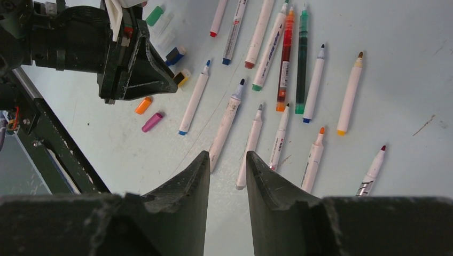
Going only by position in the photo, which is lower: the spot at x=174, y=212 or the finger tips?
In the photo, the spot at x=174, y=212 appears lower than the finger tips.
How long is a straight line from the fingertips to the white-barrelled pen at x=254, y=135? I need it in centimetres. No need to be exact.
About 14 centimetres.
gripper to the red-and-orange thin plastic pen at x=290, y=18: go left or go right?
I'm going with right.
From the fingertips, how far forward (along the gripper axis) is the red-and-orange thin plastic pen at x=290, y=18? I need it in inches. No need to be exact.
7 inches from the fingertips.
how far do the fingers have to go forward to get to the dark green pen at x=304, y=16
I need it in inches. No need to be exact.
Something like 7 inches.
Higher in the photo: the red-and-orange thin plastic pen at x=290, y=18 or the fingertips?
In the photo, the red-and-orange thin plastic pen at x=290, y=18 appears higher than the fingertips.
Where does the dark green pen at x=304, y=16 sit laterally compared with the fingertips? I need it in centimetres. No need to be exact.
Around 9 centimetres right.
